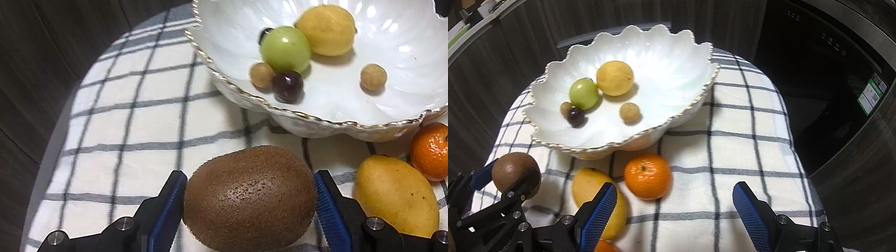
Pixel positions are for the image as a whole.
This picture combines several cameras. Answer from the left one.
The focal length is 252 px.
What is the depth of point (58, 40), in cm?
78.2
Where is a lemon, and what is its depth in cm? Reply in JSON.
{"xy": [328, 30], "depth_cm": 22.5}
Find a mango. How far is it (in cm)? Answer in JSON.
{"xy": [395, 194], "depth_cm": 13.5}
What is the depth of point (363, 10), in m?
0.29
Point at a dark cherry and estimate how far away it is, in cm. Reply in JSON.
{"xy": [288, 85], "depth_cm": 21.4}
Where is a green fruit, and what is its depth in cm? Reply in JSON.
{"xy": [285, 49], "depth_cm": 22.1}
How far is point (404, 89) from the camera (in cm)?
21.7
